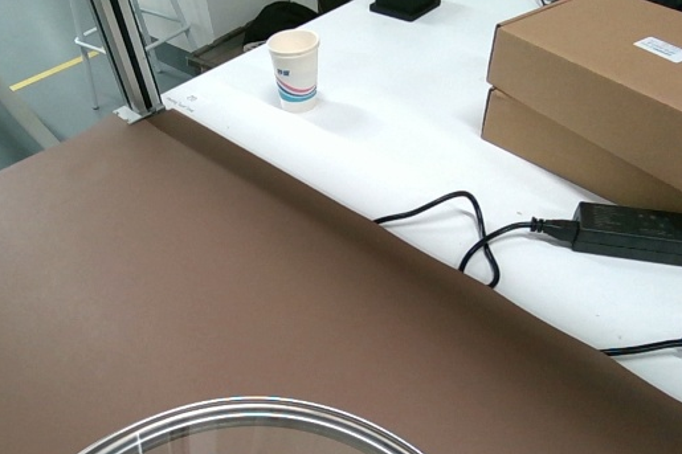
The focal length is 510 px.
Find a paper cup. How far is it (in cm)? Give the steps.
Pixel: (294, 66)
Opposite edges: (275, 76), (317, 63)
Span in pixels = sqrt((317 - 275)**2 + (76 - 63)**2) = 44 px
True span ~ 5.9 cm
Distance = focal length * true span / span in pixels = 510 * 5.9 / 44 = 68.4 cm
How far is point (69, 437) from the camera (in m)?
0.424
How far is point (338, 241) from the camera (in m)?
0.545
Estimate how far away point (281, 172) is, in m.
0.630
